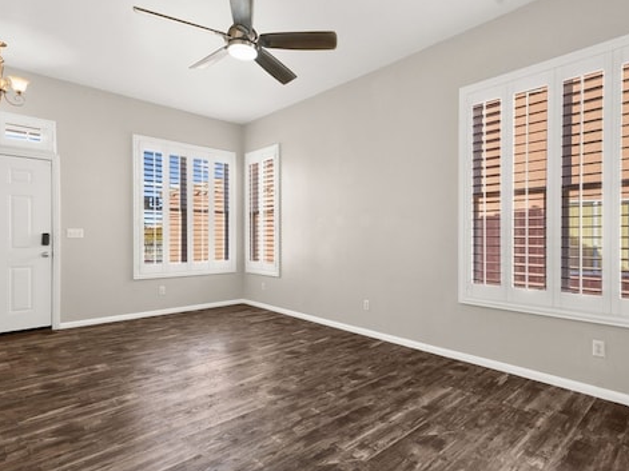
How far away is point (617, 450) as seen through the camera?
6.72 feet

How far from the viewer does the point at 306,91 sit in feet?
17.1

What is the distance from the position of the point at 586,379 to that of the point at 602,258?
95 cm

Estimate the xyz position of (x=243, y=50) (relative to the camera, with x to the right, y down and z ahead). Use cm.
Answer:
(-51, -136, 278)

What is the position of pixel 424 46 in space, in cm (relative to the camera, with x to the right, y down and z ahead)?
(117, -201, 390)

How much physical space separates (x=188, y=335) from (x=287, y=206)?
7.73 ft

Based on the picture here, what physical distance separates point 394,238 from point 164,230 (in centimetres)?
366

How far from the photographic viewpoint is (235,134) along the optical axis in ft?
22.2

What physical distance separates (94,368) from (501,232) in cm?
392

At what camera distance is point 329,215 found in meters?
5.19

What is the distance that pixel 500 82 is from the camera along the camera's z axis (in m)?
3.29

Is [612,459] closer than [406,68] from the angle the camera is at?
Yes

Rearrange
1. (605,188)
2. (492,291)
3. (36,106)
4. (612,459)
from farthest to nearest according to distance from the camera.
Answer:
1. (36,106)
2. (492,291)
3. (605,188)
4. (612,459)

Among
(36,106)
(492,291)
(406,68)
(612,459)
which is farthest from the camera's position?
(36,106)

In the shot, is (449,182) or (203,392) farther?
(449,182)

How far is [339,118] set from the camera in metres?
4.99

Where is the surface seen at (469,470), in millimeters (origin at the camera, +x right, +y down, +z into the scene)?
(816, 1231, 1925)

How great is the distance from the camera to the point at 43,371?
3.53 m

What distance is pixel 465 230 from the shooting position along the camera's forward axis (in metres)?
3.55

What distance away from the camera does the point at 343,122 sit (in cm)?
493

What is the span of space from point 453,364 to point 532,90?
256 centimetres

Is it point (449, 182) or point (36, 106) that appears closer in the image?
point (449, 182)

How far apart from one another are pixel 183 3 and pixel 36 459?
3432mm
